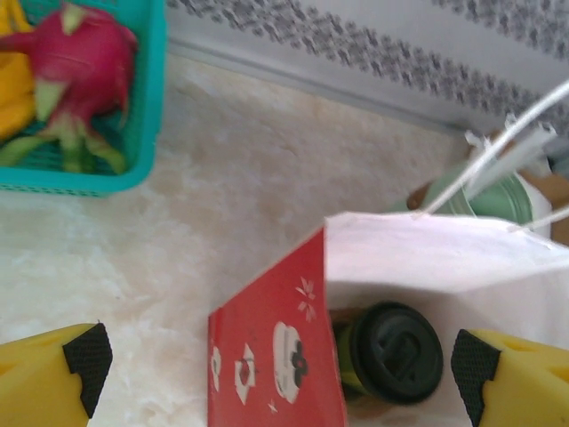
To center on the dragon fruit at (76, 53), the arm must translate left.
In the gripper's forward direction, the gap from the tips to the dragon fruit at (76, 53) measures 28.6 cm.
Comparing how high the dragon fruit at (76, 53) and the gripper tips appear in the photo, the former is higher.
